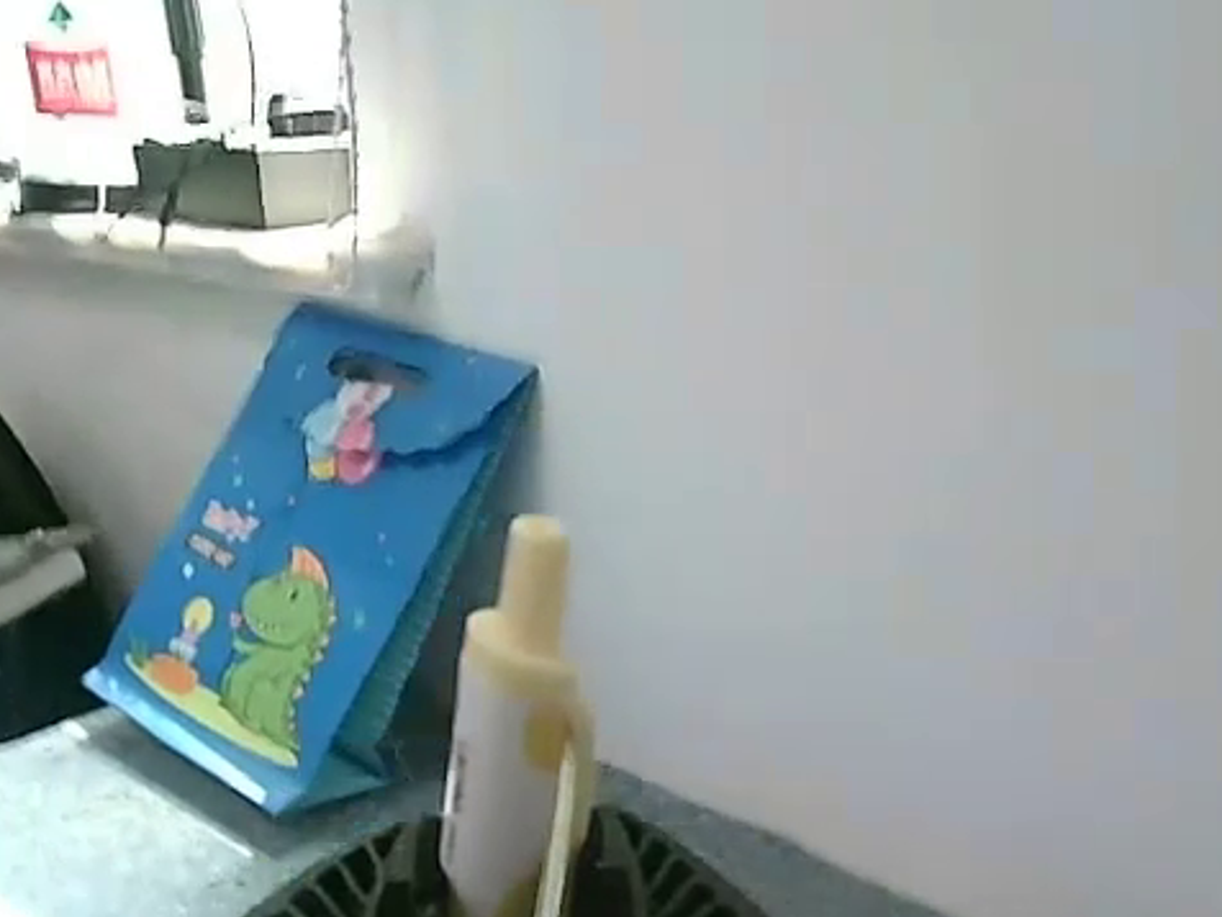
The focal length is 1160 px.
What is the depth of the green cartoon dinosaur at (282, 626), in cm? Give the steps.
True size ≈ 9.8 cm
Edges: (255, 730), (304, 549)
Size in the image = √((304 - 255)² + (730 - 549)²) = 188 px
Distance from the camera = focal length × true size / size in the image = 1160 × 9.8 / 188 = 60.5 cm
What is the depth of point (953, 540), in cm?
47.2
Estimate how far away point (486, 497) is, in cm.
62.2
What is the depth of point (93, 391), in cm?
81.3
